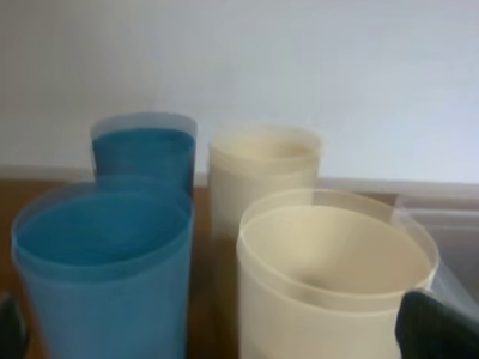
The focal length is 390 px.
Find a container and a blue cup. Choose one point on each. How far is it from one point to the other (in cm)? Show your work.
Container: at (335, 253), depth ~ 22.8 cm
Blue cup: at (103, 232), depth ~ 24.7 cm
Difference across the image ~ 14.2 cm
Depth difference = 24.7 - 22.8 = 1.9 cm
Distance = sqrt(difference across the image**2 + depth difference**2) = sqrt(14.2**2 + 1.9**2) = 14.3 cm
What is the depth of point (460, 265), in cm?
43.5
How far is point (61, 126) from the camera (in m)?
0.66
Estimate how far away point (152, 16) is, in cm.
57.6
